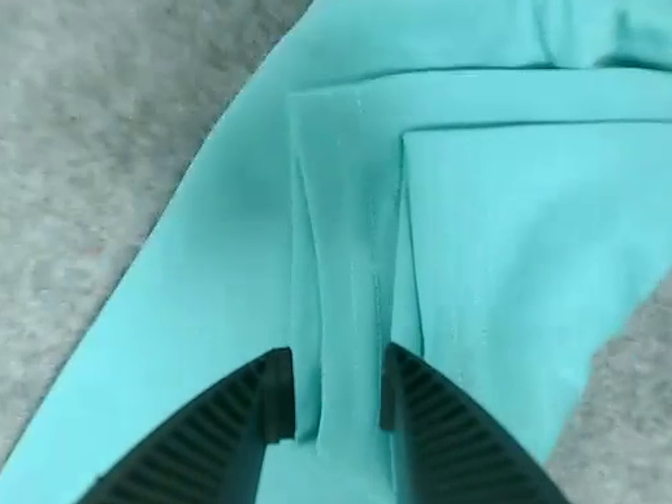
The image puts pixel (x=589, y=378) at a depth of 17.5 centimetres.
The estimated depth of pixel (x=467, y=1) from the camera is 14.9 centimetres.
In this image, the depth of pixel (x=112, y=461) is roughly 19.4 centimetres.
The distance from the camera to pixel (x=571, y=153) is 15.1 centimetres.
